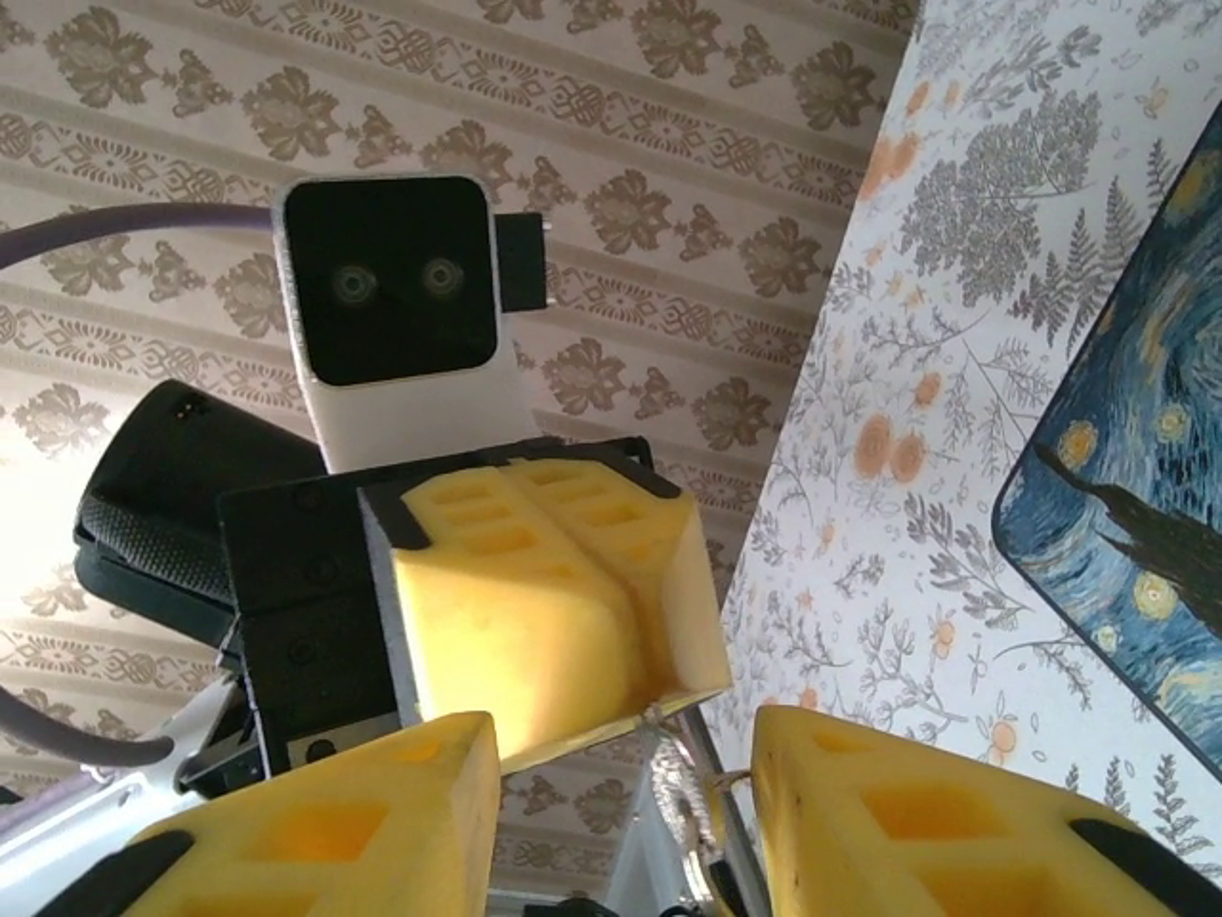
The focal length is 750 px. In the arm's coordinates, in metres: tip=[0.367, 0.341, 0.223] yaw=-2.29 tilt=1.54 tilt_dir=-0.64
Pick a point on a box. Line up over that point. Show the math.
Box: at (1146, 554)
Spot straight below the gripper: (626, 742)
Error right in the image ≈ 0.009 m
Error up in the image ≈ 0.075 m
Image right, in the arm's axes = (cos(yaw), sin(yaw)) = (cos(-2.29), sin(-2.29)) = (-0.659, -0.752)
Image up, in the arm's axes = (-sin(yaw), cos(yaw)) = (0.752, -0.659)
Move = error right × image right + error up × image up = 0.009 × (-0.659, -0.752) + 0.075 × (0.752, -0.659) = (0.050, -0.056) m
Goal = tip + move = (0.367, 0.341) + (0.050, -0.056) = (0.417, 0.285) m
Distance to move = √(0.050² + (-0.056)²) = 0.075 m
Lined up before moving (within 0.02 m)? 0.075 ≥ 0.02, so no
